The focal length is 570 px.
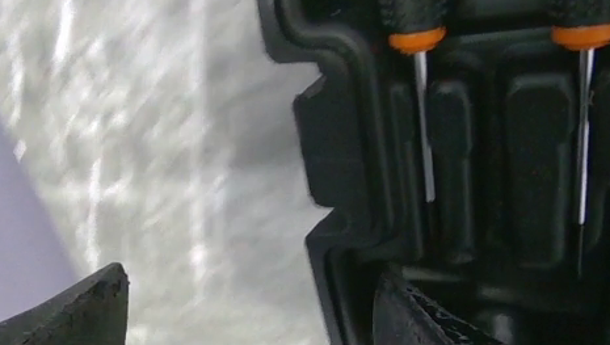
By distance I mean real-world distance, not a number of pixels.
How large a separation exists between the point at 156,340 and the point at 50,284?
52mm

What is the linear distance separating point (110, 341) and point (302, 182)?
70 mm

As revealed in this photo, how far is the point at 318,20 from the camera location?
0.365 feet

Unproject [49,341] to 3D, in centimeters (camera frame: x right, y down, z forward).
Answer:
(-4.3, 2.9, 9.1)

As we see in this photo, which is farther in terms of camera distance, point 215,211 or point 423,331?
point 215,211

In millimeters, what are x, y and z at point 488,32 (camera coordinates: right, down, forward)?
(33, -25, 106)

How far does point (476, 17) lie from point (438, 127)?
21 millimetres

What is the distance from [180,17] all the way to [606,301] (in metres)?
0.126

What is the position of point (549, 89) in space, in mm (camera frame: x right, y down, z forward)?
(43, -14, 103)

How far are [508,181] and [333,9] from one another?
0.048 m

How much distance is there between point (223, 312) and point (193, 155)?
6.2 centimetres

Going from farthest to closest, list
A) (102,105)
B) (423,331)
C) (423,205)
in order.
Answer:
(102,105)
(423,205)
(423,331)

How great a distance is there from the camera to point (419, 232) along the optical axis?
0.404 ft

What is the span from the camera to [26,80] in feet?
0.625

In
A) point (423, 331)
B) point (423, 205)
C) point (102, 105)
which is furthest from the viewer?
point (102, 105)

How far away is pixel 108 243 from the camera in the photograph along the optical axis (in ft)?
0.692

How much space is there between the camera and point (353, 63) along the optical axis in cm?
11.2

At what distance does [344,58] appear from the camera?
0.112 meters

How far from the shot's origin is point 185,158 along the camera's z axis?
0.589ft

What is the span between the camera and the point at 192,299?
207 millimetres

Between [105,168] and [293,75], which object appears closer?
[293,75]

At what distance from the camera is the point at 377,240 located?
12.6cm

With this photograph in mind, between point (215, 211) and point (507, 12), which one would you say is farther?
point (215, 211)
